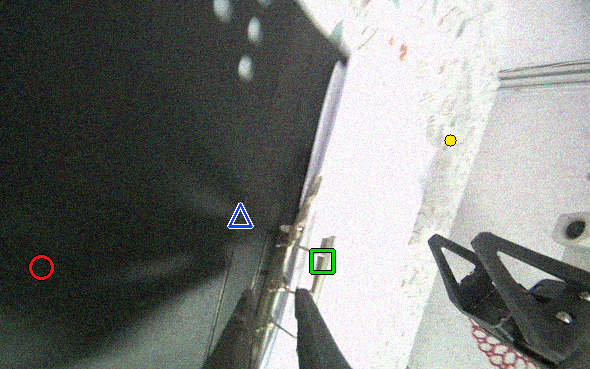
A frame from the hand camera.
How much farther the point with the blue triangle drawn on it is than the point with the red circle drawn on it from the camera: 1.7 inches.
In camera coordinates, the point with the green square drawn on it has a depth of 4.9 inches.
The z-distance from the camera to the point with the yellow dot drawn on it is 13.0 inches.
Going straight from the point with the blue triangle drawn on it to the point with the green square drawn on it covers 2.3 inches.
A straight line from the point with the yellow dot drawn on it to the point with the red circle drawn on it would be 17.7 inches long.
